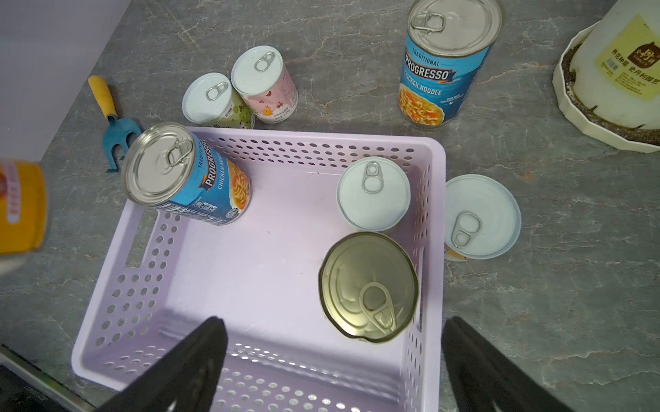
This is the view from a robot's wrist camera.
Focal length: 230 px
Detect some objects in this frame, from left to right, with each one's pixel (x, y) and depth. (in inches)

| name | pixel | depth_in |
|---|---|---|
| blue garden hand fork | [119, 131] | 15.8 |
| blue soup can | [168, 168] | 8.9 |
| white lidded can | [211, 100] | 12.2 |
| light purple plastic basket | [257, 273] | 11.8 |
| small pink can | [260, 75] | 12.0 |
| small green can | [369, 287] | 6.8 |
| white lidded can | [373, 194] | 9.2 |
| blue soup can | [448, 42] | 8.4 |
| white lidded can | [483, 220] | 8.4 |

